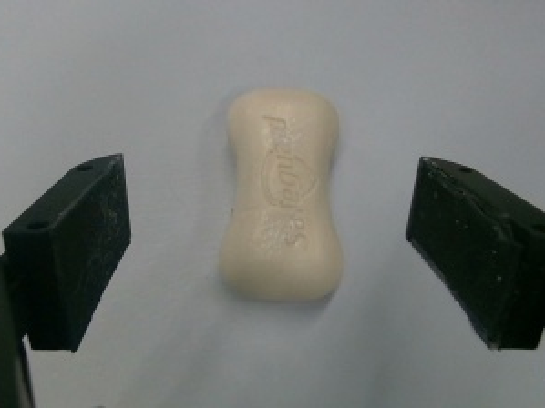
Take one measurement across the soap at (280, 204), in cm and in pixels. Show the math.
True size ≈ 9.1 cm
Opposite edges: (280, 90), (280, 299)
Size in the image = 299 − 90 = 209 px
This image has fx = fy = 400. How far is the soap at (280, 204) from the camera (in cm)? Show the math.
Distance = focal length × true size ÷ size in the image = 400 × 9.1 ÷ 209 = 17.4 cm
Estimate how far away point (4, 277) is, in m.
0.068
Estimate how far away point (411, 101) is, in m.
0.206
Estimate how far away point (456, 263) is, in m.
0.088
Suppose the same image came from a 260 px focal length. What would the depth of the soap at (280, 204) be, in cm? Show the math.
Distance = focal length × true size ÷ size in the image = 260 × 9.1 ÷ 209 = 11.3 cm
